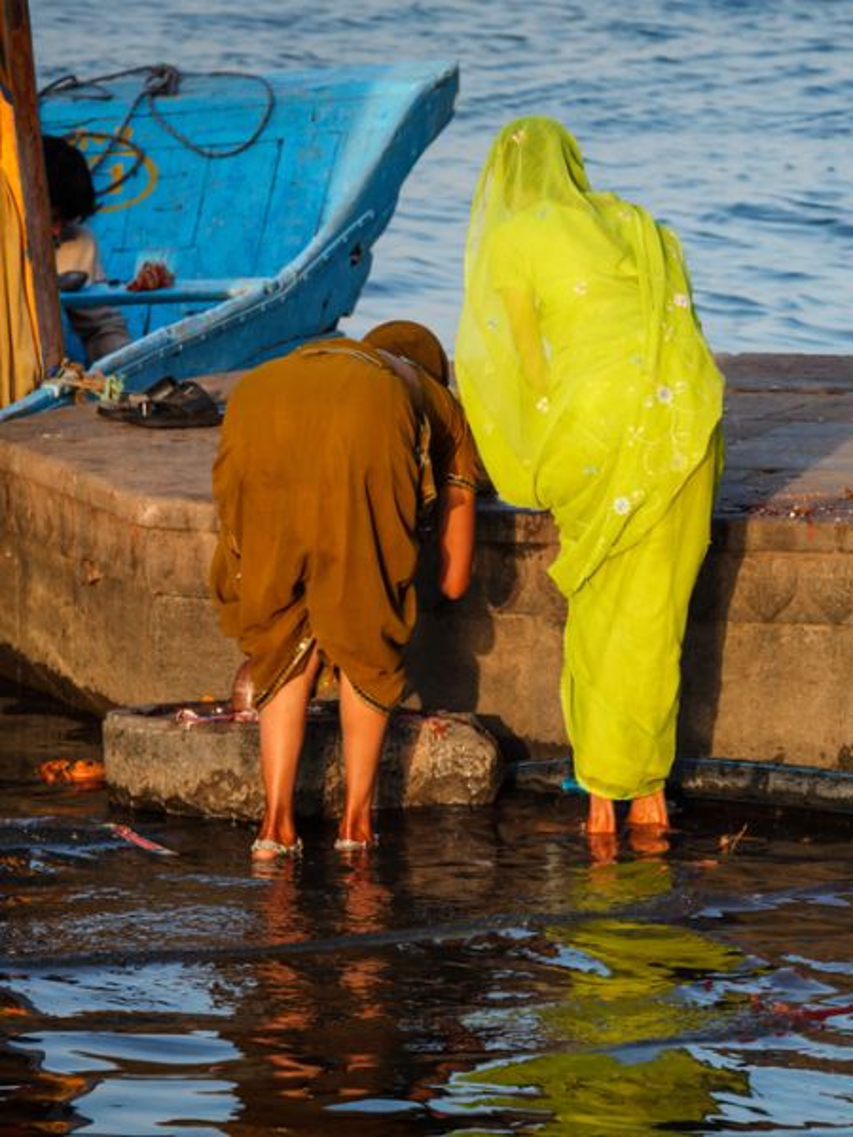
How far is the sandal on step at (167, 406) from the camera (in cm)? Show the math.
Edges: (97, 405), (222, 405)
Real size ≈ 39.5 cm
Size in pixels = 222 - 97 = 125 px
Focal length ≈ 4870 px
Depth = focal length · real size / size in pixels = 4870 · 39.5 / 125 = 1538.9 cm
